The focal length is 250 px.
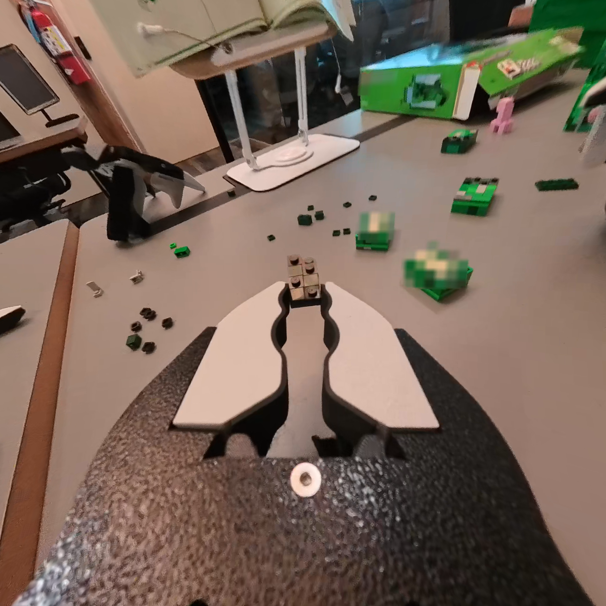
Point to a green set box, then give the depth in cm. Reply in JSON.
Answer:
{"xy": [459, 85], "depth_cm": 42.0}

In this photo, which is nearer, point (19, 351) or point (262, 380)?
point (262, 380)

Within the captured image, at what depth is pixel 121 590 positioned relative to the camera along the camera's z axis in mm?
37

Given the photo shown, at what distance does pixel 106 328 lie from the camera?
25.7cm

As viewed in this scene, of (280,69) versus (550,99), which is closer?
(550,99)

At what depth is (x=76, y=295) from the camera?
12.13 inches

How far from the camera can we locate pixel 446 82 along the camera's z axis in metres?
0.437

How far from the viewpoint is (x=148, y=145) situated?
3047mm

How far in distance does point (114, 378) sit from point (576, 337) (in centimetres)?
33.6

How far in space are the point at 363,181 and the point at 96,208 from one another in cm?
335.2

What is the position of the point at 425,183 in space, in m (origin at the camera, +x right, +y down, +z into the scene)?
(0.159, -0.155, 0.330)

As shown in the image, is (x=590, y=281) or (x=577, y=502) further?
(x=590, y=281)

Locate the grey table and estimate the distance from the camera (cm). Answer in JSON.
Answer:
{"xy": [229, 295], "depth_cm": 25.6}

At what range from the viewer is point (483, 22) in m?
1.085

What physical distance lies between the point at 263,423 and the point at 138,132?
396.8cm

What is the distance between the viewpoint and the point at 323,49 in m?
2.902

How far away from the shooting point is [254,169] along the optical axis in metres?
0.477

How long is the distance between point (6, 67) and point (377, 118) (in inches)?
104.04

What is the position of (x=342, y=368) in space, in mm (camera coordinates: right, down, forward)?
(12, 20, 78)
